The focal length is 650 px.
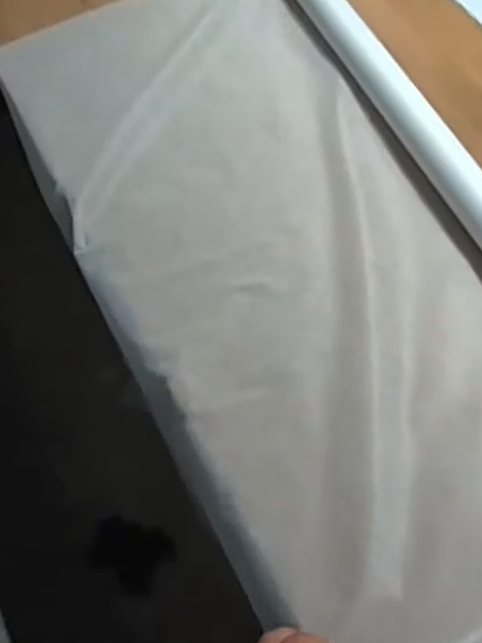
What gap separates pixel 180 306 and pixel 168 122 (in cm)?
26.8

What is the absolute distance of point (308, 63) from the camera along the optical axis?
0.86 meters

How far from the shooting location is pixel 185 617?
1.39m

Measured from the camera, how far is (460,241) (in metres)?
0.69

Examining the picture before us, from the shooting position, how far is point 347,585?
56.7 cm

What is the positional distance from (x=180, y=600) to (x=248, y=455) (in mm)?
867

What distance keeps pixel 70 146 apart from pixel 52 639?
0.86 m

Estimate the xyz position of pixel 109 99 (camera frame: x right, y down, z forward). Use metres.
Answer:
(-0.160, -0.286, 0.880)

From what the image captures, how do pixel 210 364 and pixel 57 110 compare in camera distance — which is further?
pixel 57 110

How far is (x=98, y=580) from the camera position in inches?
54.93

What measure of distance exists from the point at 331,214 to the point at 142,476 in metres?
0.95

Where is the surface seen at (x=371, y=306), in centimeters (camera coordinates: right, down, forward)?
(14.3, -1.6, 68.9)

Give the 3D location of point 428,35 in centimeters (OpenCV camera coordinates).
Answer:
(26.3, -40.1, 86.8)

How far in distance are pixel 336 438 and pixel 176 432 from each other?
0.545 feet

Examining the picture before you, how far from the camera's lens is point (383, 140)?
0.78 m

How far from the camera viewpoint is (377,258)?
2.343 ft

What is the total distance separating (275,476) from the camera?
633mm

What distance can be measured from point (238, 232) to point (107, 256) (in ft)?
0.48

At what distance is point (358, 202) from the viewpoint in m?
0.75
